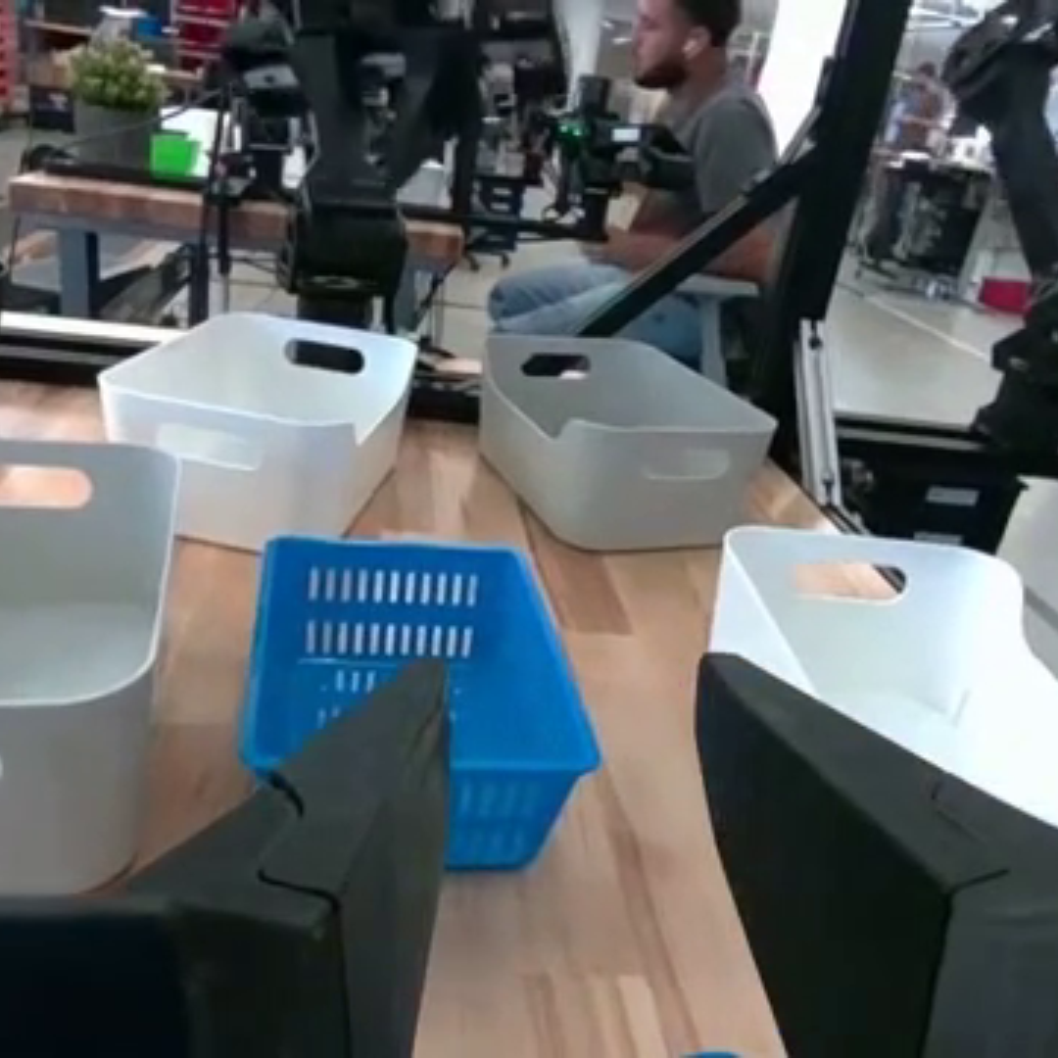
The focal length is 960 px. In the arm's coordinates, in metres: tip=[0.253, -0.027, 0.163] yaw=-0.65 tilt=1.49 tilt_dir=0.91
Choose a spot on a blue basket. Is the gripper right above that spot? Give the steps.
Blue basket: at (368, 603)
Spot straight below the gripper: below the image
Gap right in the image ≈ -0.048 m
Gap up in the image ≈ 0.283 m
Image right, in the arm's axes = (cos(yaw), sin(yaw)) = (cos(-0.65), sin(-0.65)) = (0.796, -0.605)
Image up, in the arm's axes = (-sin(yaw), cos(yaw)) = (0.605, 0.796)
Move = gap right · image right + gap up · image up = -0.048 · (0.796, -0.605) + 0.283 · (0.605, 0.796) = (0.133, 0.254) m
Target = tip + move = (0.253, -0.027) + (0.133, 0.254) = (0.386, 0.227) m
Length of the move = √(0.133² + 0.254²) = 0.287 m
Lined up (within 0.02 m)? 0.287 ≥ 0.02, so no
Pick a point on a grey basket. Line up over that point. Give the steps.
Grey basket: at (624, 445)
Spot straight below the gripper: below the image
Gap right in the image ≈ 0.077 m
Gap up in the image ≈ 0.429 m
Image right, in the arm's axes = (cos(yaw), sin(yaw)) = (cos(-0.65), sin(-0.65)) = (0.796, -0.605)
Image up, in the arm's axes = (-sin(yaw), cos(yaw)) = (0.605, 0.796)
Move = gap right · image right + gap up · image up = 0.077 · (0.796, -0.605) + 0.429 · (0.605, 0.796) = (0.321, 0.295) m
Target = tip + move = (0.253, -0.027) + (0.321, 0.295) = (0.574, 0.268) m
Length of the move = √(0.321² + 0.295²) = 0.436 m
Lined up to begin with (within 0.02 m)? 0.436 ≥ 0.02, so no
